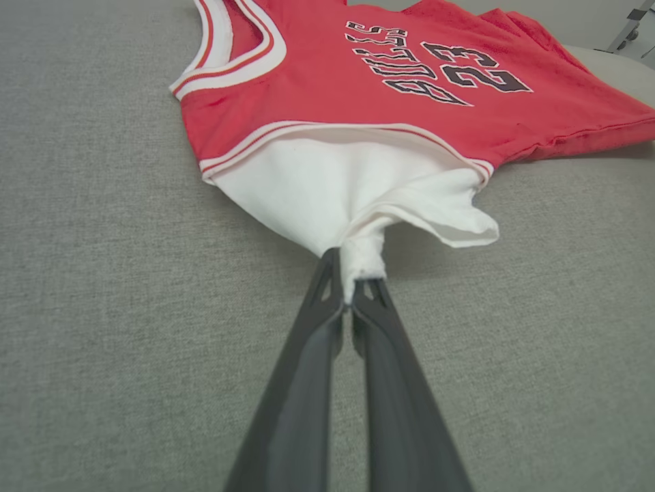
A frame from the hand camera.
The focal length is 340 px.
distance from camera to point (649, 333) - 0.189 metres
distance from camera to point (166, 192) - 0.171 metres
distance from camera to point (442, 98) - 0.256 metres
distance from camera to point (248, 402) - 0.134 metres
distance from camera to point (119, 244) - 0.153 metres
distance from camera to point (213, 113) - 0.201 metres
